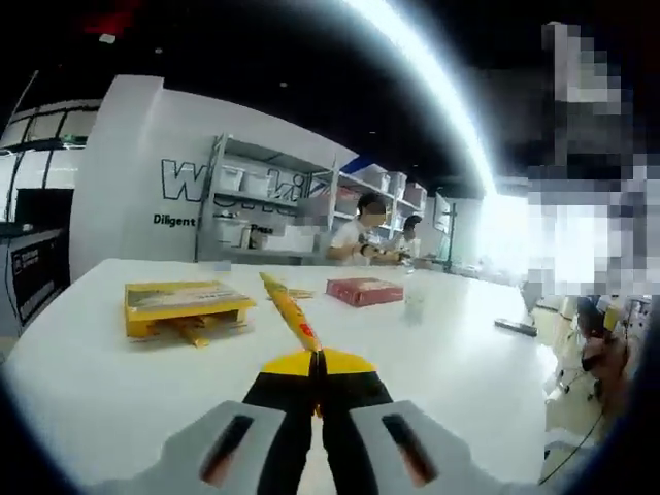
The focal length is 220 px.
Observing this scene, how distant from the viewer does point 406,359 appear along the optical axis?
33.7 centimetres

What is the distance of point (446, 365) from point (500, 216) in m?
4.953

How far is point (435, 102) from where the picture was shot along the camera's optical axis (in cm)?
210.6

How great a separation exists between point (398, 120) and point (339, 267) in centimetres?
268.1

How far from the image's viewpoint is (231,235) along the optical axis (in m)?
2.063

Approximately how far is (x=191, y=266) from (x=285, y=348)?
2.308 feet

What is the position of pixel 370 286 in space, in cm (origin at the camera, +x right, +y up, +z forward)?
(14.9, -11.7, 70.4)

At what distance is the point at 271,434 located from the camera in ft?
0.162

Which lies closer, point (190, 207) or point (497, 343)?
point (497, 343)

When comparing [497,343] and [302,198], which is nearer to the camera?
[497,343]

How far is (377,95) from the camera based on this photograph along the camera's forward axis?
7.416 feet

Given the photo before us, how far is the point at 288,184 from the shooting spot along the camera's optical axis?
300.4 cm

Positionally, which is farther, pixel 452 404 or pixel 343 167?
pixel 343 167

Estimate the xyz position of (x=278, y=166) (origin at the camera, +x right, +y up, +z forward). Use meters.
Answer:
(-0.632, 1.142, 2.766)

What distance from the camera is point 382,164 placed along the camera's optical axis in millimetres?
4187

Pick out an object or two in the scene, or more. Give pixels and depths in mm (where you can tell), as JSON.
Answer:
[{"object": "small clear cup", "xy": [415, 301]}, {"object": "red box", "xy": [363, 291], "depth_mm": 634}, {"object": "yellow box", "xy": [184, 302], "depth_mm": 311}, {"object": "white table", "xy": [103, 382]}, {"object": "long yellow coffee stick pouch", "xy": [289, 307]}]

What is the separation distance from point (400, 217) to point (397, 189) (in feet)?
2.222

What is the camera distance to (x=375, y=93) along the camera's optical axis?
2.222 meters
